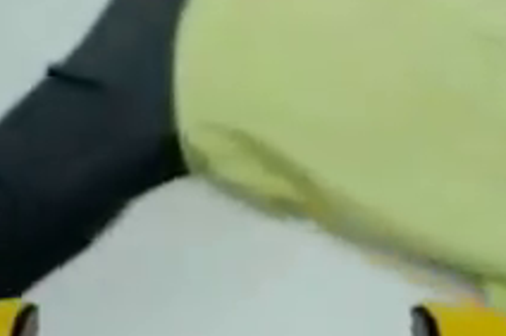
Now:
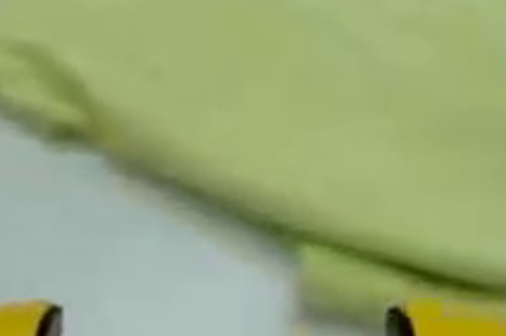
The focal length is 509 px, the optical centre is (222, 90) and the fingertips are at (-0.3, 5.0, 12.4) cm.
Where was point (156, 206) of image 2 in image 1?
[367, 262]
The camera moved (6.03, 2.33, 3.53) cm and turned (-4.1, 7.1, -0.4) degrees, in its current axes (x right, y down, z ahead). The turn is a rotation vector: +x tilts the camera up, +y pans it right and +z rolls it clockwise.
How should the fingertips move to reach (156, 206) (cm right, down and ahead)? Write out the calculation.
Same point in image 1: (367, 262)
Lens distortion: too large to triangulate
Estimated depth ≈ 19.5 cm
Right of the camera ≈ -2.6 cm
Down from the camera ≈ 4.6 cm
From the fingertips = (right, down, depth) - fingertips = (-2.6, 4.6, 19.5) - (-0.3, 5.0, 12.4) = (-2.3, -0.4, 7.1) cm
If I closed now, would that point be between the fingertips? no
